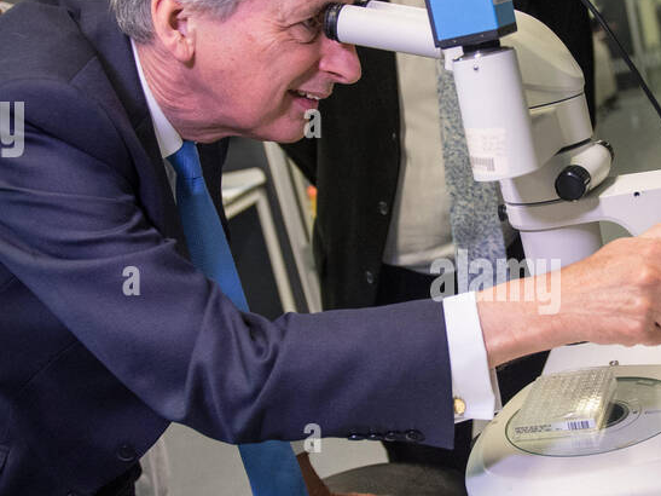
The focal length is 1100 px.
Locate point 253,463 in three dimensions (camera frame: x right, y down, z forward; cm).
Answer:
(-10, 28, 144)

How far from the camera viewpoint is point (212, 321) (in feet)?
3.51

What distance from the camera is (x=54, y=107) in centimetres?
115

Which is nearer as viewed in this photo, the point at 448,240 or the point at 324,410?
the point at 324,410

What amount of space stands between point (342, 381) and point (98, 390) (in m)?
0.34

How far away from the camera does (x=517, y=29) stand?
1056mm

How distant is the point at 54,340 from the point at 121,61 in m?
0.32

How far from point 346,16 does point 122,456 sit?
1.83 feet

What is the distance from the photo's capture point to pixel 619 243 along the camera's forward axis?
1034 millimetres

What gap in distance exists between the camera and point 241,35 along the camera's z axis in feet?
3.96

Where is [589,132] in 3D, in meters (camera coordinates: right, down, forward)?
(0.26, -0.12, 1.11)

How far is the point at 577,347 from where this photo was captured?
62.4 inches

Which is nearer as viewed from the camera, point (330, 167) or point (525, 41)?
point (525, 41)

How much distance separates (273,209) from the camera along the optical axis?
4.51 m

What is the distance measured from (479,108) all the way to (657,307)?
25cm

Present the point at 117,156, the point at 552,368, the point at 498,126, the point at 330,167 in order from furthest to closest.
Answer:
the point at 330,167
the point at 552,368
the point at 117,156
the point at 498,126

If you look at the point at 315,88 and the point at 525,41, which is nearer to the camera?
the point at 525,41

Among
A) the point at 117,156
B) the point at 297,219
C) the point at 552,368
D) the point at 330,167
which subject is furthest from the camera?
the point at 297,219

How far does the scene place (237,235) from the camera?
4.20 meters

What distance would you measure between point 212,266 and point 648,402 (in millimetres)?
593

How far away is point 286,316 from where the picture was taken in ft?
3.70

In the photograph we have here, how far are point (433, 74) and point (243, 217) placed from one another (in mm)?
2219

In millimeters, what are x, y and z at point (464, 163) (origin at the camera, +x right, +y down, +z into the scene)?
(243, -152, 1991)
